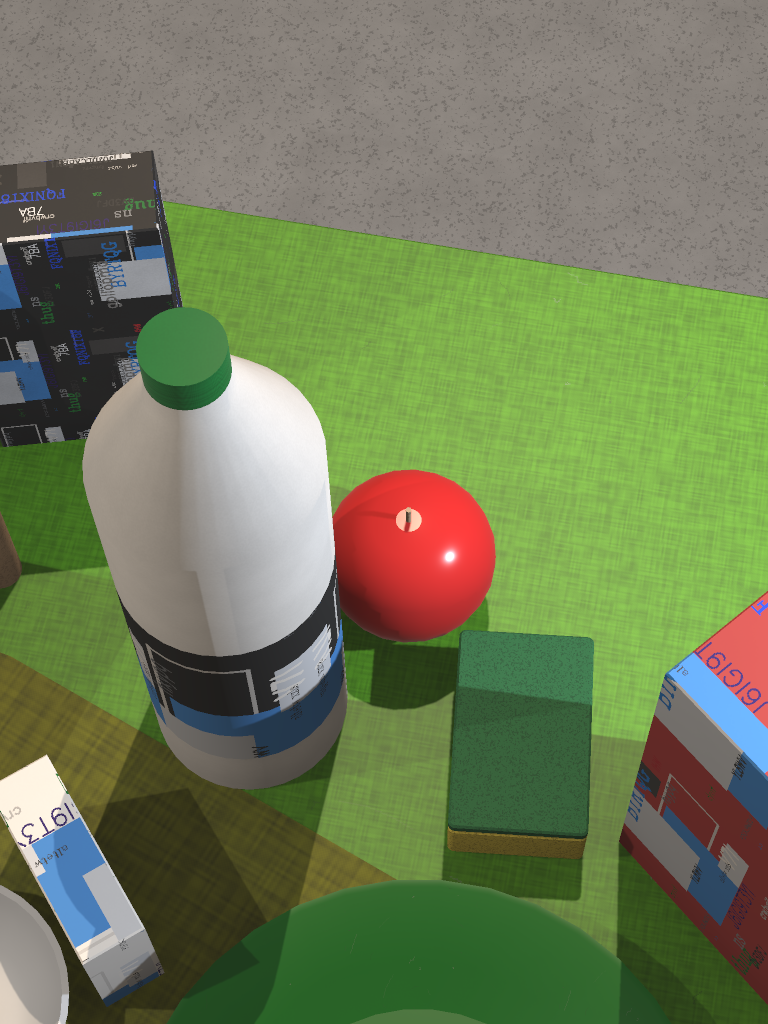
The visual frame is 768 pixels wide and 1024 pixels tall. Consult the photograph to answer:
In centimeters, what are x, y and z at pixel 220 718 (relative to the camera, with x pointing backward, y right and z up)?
(-85.4, -6.7, -8.5)

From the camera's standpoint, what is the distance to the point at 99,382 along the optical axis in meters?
0.969

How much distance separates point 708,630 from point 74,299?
0.328m

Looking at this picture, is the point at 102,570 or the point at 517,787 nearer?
the point at 517,787

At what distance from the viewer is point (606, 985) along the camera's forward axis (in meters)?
0.871

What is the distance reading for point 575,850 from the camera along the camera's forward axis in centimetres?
90.3

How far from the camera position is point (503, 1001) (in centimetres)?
88.0

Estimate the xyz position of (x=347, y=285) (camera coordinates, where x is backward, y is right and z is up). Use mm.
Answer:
(-1053, -19, 115)

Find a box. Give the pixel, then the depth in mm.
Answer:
(77, 288), 897 mm

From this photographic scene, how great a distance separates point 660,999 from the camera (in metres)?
0.888

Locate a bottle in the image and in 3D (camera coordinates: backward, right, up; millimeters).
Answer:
[222,553], at (-721, -56, -14)

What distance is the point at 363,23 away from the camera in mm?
2262

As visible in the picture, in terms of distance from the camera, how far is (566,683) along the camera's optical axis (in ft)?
3.004

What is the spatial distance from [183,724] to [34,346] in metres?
0.189

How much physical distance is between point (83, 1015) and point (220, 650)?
0.202 meters

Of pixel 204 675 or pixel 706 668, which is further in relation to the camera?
pixel 204 675

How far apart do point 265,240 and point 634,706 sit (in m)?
0.312

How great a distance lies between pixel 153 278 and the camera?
0.897m

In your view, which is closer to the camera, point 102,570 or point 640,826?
point 640,826
